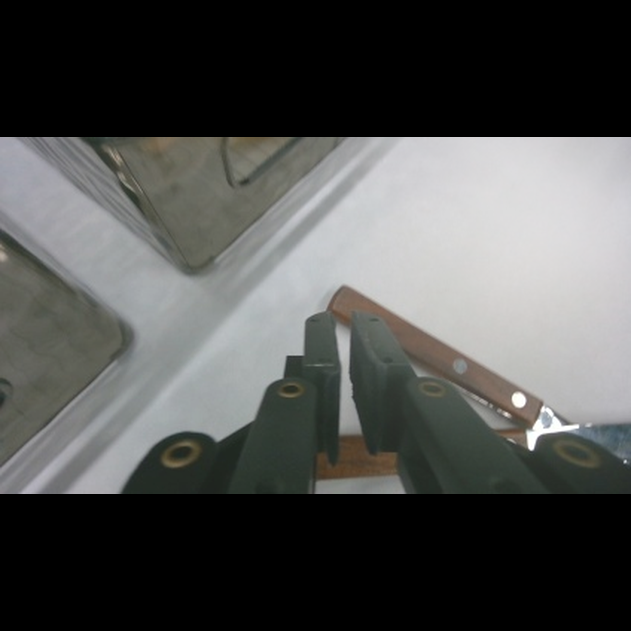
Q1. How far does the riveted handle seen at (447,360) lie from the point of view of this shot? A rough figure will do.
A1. 135 mm

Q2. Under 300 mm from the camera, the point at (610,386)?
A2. yes

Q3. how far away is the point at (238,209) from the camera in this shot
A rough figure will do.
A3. 142 mm

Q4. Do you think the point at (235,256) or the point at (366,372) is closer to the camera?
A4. the point at (366,372)

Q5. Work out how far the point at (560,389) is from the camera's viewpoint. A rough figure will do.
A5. 143 mm

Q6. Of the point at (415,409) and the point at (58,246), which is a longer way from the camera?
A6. the point at (58,246)

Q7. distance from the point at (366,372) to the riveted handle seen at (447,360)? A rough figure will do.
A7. 65 mm

